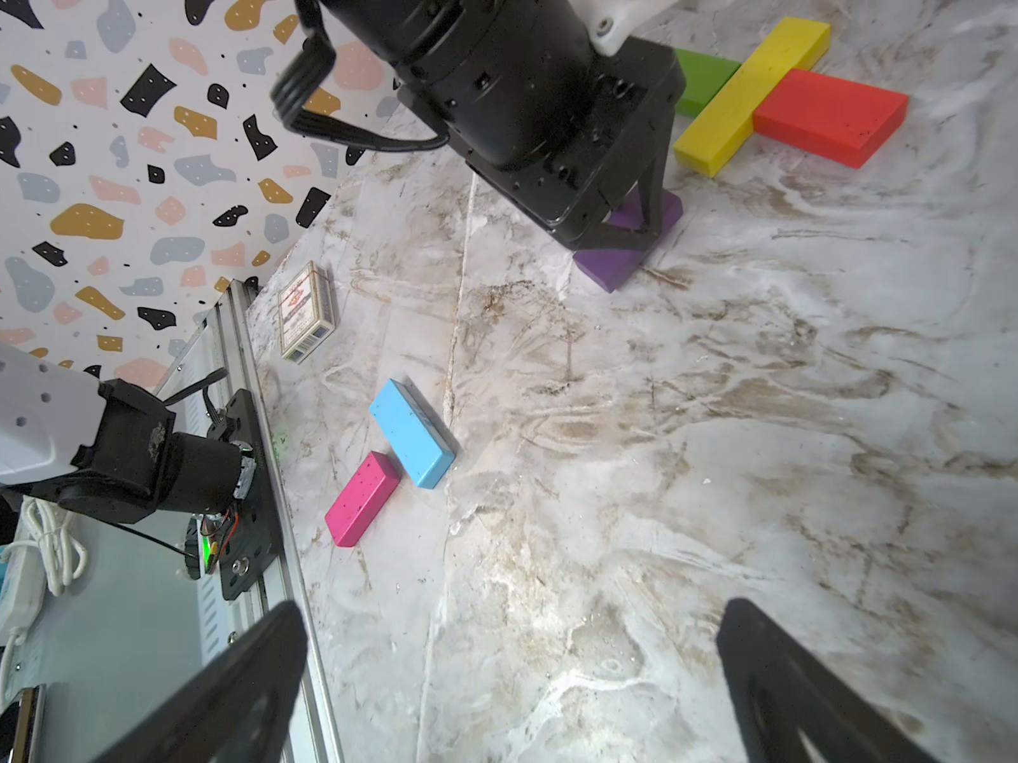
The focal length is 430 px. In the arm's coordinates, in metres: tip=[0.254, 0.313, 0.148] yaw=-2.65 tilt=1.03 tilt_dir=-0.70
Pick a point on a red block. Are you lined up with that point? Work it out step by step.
Red block: pixel (835, 117)
Where the gripper would land, going straight down: (668, 614)
Offset right in the picture ~ 0.118 m
Offset up in the picture ~ 0.206 m
Picture right, in the arm's axes = (cos(yaw), sin(yaw)) = (cos(-2.65), sin(-2.65)) = (-0.882, -0.472)
Picture up, in the arm's axes = (-sin(yaw), cos(yaw)) = (0.472, -0.882)
Move = offset right * picture right + offset up * picture up = 0.118 * (-0.882, -0.472) + 0.206 * (0.472, -0.882) = (-0.007, -0.237) m
Goal = tip + move = (0.254, 0.313) + (-0.007, -0.237) = (0.247, 0.076) m
Distance to move = sqrt((-0.007)**2 + (-0.237)**2) = 0.237 m
Lined up (within 0.02 m)? 0.237 >= 0.02, so no
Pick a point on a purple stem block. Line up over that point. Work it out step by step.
Purple stem block: pixel (606, 266)
Where the gripper would land, going straight down: (668, 614)
Offset right in the picture ~ -0.004 m
Offset up in the picture ~ 0.172 m
Picture right, in the arm's axes = (cos(yaw), sin(yaw)) = (cos(-2.65), sin(-2.65)) = (-0.882, -0.472)
Picture up, in the arm's axes = (-sin(yaw), cos(yaw)) = (0.472, -0.882)
Move = offset right * picture right + offset up * picture up = -0.004 * (-0.882, -0.472) + 0.172 * (0.472, -0.882) = (0.085, -0.150) m
Goal = tip + move = (0.254, 0.313) + (0.085, -0.150) = (0.339, 0.163) m
Distance to move = sqrt(0.085**2 + (-0.150)**2) = 0.172 m
Lined up before the move (within 0.02 m)? 0.172 >= 0.02, so no
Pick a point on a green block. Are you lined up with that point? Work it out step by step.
Green block: pixel (708, 72)
Where the gripper would land, going straight down: (668, 614)
Offset right in the picture ~ 0.072 m
Offset up in the picture ~ 0.277 m
Picture right, in the arm's axes = (cos(yaw), sin(yaw)) = (cos(-2.65), sin(-2.65)) = (-0.882, -0.472)
Picture up, in the arm's axes = (-sin(yaw), cos(yaw)) = (0.472, -0.882)
Move = offset right * picture right + offset up * picture up = 0.072 * (-0.882, -0.472) + 0.277 * (0.472, -0.882) = (0.067, -0.278) m
Goal = tip + move = (0.254, 0.313) + (0.067, -0.278) = (0.321, 0.035) m
Distance to move = sqrt(0.067**2 + (-0.278)**2) = 0.286 m
Lined up (within 0.02 m)? 0.286 >= 0.02, so no
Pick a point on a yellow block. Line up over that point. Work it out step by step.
Yellow block: pixel (797, 43)
Where the gripper would land, going straight down: (668, 614)
Offset right in the picture ~ 0.117 m
Offset up in the picture ~ 0.264 m
Picture right, in the arm's axes = (cos(yaw), sin(yaw)) = (cos(-2.65), sin(-2.65)) = (-0.882, -0.472)
Picture up, in the arm's axes = (-sin(yaw), cos(yaw)) = (0.472, -0.882)
Move = offset right * picture right + offset up * picture up = 0.117 * (-0.882, -0.472) + 0.264 * (0.472, -0.882) = (0.021, -0.288) m
Goal = tip + move = (0.254, 0.313) + (0.021, -0.288) = (0.275, 0.025) m
Distance to move = sqrt(0.021**2 + (-0.288)**2) = 0.289 m
Lined up before the move (within 0.02 m)? 0.289 >= 0.02, so no
